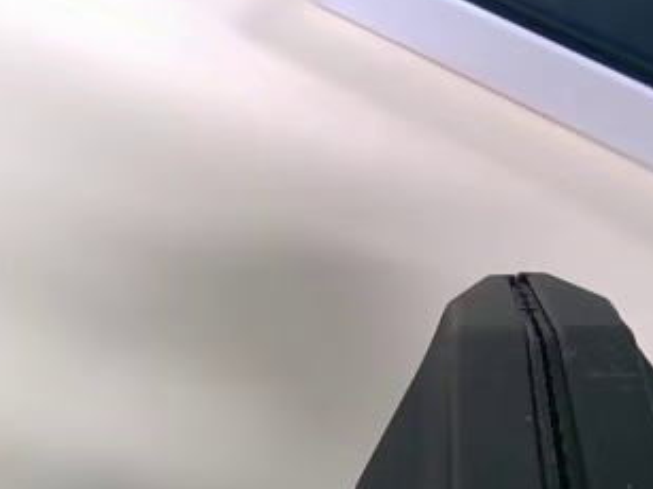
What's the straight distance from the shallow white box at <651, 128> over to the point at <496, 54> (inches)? Around 1.2 inches
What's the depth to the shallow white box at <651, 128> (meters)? Around 0.141 meters
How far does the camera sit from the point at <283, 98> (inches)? Around 6.2 inches
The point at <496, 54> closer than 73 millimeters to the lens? No
